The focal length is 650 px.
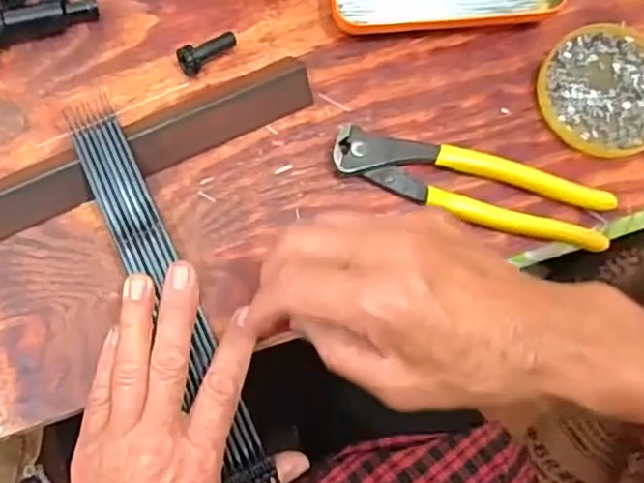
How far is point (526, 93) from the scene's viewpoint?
1.404ft

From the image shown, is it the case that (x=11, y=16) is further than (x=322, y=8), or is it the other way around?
(x=322, y=8)

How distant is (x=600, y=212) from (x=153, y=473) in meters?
0.298

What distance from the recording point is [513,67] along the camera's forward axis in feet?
1.414

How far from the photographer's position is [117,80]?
38.7 centimetres

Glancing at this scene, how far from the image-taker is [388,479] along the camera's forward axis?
0.492m

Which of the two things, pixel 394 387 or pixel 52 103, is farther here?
pixel 52 103

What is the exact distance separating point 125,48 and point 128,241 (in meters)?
0.131

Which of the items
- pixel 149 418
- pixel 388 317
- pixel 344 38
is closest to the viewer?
pixel 388 317

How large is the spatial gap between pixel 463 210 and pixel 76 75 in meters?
0.249

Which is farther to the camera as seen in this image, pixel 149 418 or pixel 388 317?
pixel 149 418

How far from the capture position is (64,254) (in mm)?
361

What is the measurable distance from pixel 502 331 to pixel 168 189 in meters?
0.204

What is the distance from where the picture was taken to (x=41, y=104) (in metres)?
0.376

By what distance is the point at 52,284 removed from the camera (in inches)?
14.04

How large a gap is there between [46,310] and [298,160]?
173mm

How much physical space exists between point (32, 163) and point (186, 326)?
0.138 meters

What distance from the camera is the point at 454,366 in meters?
0.279

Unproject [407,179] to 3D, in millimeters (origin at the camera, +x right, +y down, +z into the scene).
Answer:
(49, -37, 397)

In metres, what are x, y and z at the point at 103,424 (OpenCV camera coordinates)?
(-0.115, 0.096, 0.327)

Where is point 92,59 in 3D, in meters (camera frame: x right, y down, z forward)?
(-0.145, -0.115, 0.391)

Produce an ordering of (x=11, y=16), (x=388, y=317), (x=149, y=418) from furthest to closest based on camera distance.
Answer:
(x=11, y=16) > (x=149, y=418) > (x=388, y=317)

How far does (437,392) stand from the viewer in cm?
28.6
